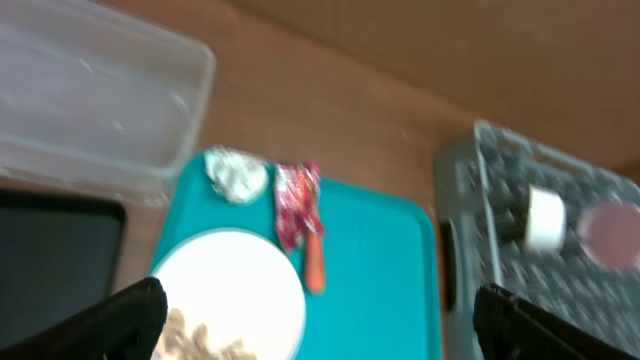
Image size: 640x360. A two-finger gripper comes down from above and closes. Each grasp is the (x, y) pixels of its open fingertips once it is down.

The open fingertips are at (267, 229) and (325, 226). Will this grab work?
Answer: Yes

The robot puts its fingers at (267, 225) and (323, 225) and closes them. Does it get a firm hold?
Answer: Yes

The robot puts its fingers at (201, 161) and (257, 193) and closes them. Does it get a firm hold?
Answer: No

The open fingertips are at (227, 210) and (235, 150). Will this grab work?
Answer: Yes

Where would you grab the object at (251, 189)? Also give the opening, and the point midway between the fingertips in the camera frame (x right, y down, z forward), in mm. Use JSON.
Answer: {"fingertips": [[223, 208], [240, 152]], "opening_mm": 87, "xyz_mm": [-120, -2, 442]}

